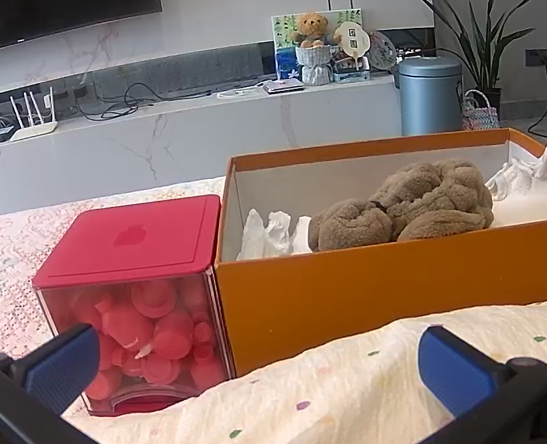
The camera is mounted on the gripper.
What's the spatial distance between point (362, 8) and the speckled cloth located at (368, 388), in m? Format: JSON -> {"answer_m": 2.08}
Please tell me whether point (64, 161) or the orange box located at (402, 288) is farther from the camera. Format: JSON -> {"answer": "point (64, 161)"}
